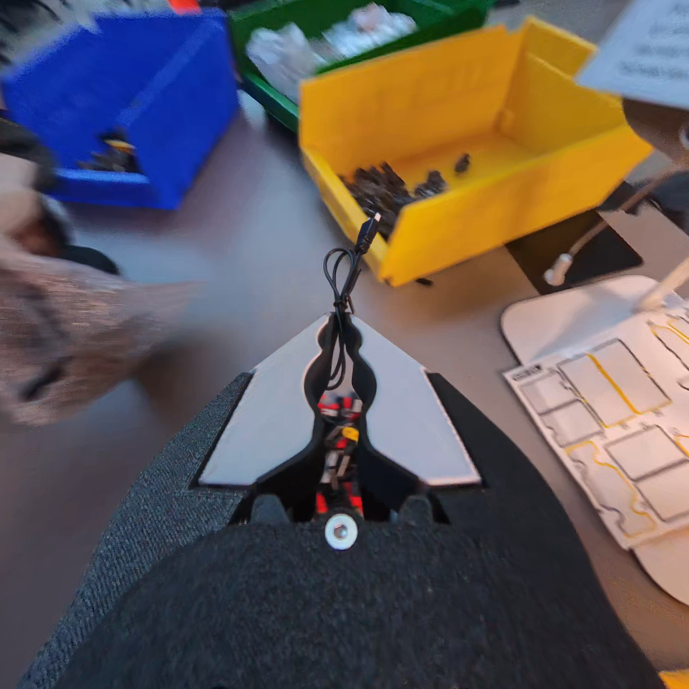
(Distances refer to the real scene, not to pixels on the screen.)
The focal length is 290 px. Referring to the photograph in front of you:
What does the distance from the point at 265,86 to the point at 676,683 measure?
0.656m

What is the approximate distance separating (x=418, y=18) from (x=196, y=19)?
1.089 ft

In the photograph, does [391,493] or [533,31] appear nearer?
[391,493]

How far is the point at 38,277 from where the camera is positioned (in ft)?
0.479

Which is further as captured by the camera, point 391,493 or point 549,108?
point 549,108

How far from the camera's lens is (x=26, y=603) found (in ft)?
0.651

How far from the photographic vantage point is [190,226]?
0.362m

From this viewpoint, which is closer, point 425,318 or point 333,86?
point 425,318

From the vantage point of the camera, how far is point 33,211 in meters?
0.175

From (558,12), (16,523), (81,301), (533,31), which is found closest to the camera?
(81,301)

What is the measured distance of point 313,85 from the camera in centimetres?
29.3

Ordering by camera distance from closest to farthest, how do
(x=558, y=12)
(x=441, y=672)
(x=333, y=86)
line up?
1. (x=441, y=672)
2. (x=333, y=86)
3. (x=558, y=12)

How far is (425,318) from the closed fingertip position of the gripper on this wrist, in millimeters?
150

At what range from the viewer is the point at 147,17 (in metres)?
0.410

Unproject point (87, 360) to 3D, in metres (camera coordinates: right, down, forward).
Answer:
(-0.151, 0.009, 0.170)

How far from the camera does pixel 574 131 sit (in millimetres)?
321

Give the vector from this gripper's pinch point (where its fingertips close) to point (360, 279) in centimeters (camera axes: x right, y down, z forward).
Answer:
(1.7, -5.5, 15.4)

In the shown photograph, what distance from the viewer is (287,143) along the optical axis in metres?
0.430

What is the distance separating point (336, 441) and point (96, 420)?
21.5 cm

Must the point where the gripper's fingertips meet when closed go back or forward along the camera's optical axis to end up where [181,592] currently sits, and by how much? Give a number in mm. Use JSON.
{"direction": "back", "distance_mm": 108}

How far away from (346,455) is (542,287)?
0.249 meters

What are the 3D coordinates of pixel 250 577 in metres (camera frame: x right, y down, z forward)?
(-0.015, 0.037, 0.046)

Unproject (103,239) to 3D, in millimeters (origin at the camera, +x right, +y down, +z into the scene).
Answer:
(-301, -132, 361)

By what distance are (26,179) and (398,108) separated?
0.353m

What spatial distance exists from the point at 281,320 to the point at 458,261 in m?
0.196

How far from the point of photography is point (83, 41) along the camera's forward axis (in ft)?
1.359

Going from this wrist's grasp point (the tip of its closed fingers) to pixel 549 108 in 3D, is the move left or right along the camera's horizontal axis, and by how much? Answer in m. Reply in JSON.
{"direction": "right", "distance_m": 0.240}
